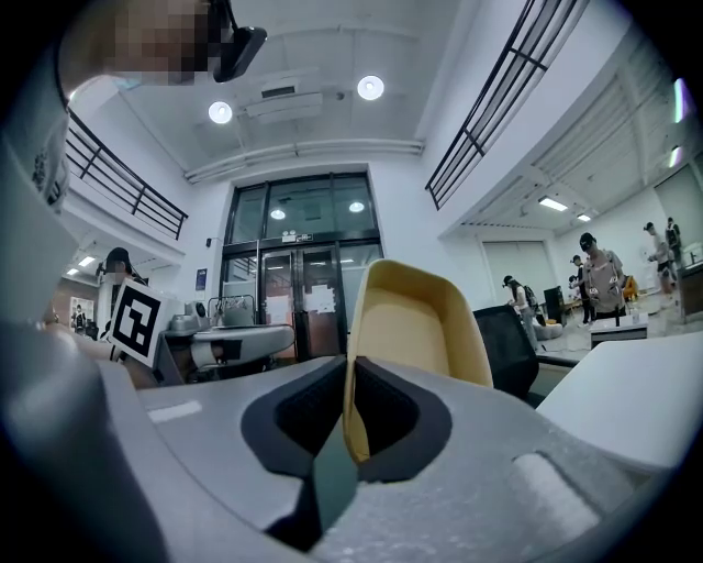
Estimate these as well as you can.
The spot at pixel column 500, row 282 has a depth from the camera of 8.9 ft.
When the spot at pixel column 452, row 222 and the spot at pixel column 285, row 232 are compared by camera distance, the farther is the spot at pixel column 285, row 232.
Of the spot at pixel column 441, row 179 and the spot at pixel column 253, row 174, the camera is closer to the spot at pixel column 441, row 179.
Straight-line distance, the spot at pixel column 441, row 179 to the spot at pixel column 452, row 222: 3.1 ft.
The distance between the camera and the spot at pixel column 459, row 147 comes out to 6.3 ft.
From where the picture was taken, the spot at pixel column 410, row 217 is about 9.7 ft away.
